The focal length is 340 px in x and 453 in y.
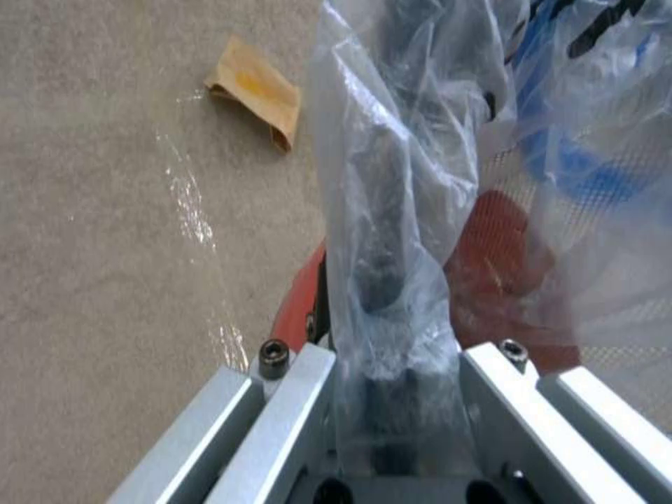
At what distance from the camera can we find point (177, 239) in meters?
0.501

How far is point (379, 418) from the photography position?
9.1 centimetres

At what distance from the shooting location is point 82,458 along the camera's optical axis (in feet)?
1.214

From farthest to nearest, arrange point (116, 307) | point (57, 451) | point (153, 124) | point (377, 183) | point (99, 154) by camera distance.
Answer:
point (153, 124) > point (99, 154) > point (116, 307) > point (57, 451) > point (377, 183)

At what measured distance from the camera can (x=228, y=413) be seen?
74 mm

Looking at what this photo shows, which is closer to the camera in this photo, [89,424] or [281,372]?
[281,372]

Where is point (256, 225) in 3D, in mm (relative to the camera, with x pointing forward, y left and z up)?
(573, 132, 33)

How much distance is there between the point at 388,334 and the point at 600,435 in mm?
47

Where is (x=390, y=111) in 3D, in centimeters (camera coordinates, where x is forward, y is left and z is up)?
(9.0, -1.4, 2.8)

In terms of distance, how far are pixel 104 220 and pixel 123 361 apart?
5.93 inches

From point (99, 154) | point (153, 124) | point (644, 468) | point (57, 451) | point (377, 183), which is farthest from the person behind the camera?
point (153, 124)

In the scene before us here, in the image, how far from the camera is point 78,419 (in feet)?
1.245

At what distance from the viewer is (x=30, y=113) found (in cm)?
46.8

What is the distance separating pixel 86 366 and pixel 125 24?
0.446 metres

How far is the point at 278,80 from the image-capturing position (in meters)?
0.586

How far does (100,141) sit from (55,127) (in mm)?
53

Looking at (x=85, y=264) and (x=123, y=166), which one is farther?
(x=123, y=166)

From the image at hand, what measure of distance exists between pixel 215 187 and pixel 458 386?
20.87 inches

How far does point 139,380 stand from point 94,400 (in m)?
0.047

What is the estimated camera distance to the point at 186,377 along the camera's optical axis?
444mm

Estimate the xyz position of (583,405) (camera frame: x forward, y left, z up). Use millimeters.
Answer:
(71, -52, -24)

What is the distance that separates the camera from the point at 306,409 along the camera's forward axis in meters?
0.073

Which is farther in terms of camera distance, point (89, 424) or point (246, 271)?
point (246, 271)
